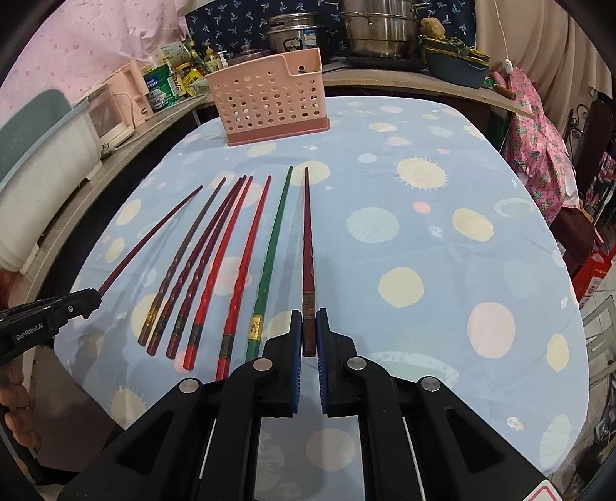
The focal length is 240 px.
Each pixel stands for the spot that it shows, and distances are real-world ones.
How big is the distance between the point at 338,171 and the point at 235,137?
0.226m

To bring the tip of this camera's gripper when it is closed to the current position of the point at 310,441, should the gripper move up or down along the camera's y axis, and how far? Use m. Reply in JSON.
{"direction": "down", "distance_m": 0.078}

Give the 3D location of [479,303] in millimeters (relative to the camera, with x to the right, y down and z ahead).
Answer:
(133, 35, 150)

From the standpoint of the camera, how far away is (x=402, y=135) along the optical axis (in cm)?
31.6

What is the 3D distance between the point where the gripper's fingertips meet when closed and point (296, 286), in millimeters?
64

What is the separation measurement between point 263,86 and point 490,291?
392mm

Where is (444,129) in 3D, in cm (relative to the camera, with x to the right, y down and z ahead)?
(23.7, -22.7, 32.5)

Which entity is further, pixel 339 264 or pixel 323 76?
pixel 323 76

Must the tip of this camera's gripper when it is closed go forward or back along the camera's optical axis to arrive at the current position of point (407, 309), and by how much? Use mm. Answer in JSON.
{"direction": "forward", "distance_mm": 32}

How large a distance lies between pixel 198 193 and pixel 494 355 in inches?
14.86

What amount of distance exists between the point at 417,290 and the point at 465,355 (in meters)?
0.063

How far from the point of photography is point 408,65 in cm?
55.9

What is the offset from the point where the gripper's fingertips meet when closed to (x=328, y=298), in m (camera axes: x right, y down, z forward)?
(0.013, -0.007, 0.050)

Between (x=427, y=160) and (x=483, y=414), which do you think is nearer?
(x=483, y=414)

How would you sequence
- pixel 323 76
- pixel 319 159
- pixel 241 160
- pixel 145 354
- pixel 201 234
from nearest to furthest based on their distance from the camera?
1. pixel 145 354
2. pixel 201 234
3. pixel 319 159
4. pixel 241 160
5. pixel 323 76

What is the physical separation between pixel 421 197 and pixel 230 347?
229 mm

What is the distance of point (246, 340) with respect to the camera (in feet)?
0.550

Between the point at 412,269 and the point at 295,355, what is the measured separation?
135mm

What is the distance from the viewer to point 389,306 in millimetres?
165

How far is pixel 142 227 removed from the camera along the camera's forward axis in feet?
0.928

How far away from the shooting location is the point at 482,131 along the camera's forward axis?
0.592m

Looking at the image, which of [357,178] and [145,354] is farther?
[357,178]

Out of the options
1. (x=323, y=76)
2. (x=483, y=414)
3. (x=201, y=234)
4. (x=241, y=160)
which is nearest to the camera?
(x=483, y=414)

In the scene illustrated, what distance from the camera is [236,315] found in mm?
180

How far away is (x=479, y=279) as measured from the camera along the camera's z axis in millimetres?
161

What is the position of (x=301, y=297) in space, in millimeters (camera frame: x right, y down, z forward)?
(-7, 30, 184)

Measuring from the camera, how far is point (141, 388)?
0.484 ft
